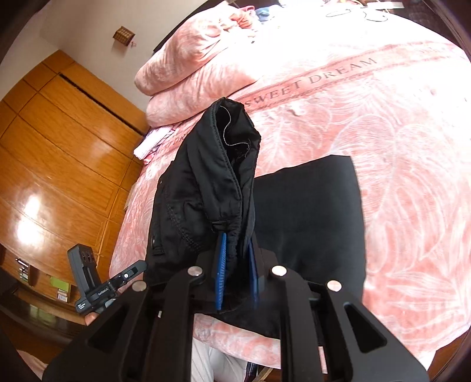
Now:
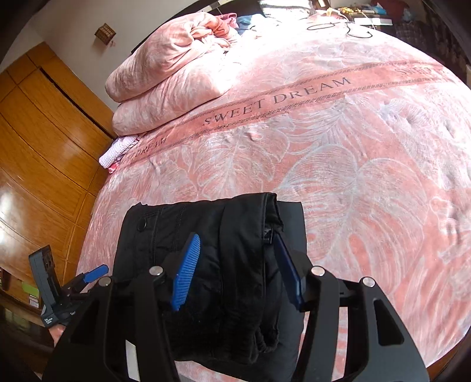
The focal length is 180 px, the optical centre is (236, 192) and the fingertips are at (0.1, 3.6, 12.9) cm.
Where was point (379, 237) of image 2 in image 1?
[421, 190]
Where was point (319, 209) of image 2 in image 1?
[368, 169]
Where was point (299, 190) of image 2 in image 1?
[347, 154]
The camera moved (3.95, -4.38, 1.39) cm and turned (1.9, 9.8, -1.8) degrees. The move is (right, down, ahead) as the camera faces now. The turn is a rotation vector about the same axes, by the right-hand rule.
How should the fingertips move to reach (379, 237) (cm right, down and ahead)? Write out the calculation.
In image 1: (421, 190)
Lens distortion: too large to triangulate
Depth by eye ~ 16.0 cm
Right of the camera ~ 17.1 cm
Down from the camera ~ 5.4 cm
From the fingertips = (right, down, depth) - fingertips = (17.1, 5.4, 16.0) - (0.1, 3.6, 12.9) = (17.0, 1.8, 3.1) cm
Between the fingers? no
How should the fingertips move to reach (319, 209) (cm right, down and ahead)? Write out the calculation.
In image 1: (368, 169)
Lens distortion: too large to triangulate
Depth by eye ~ 22.1 cm
Right of the camera ~ 11.1 cm
Down from the camera ~ 2.4 cm
From the fingertips = (right, down, depth) - fingertips = (11.1, 2.4, 22.1) - (0.1, 3.6, 12.9) = (11.0, -1.2, 9.2) cm
Between the fingers? no
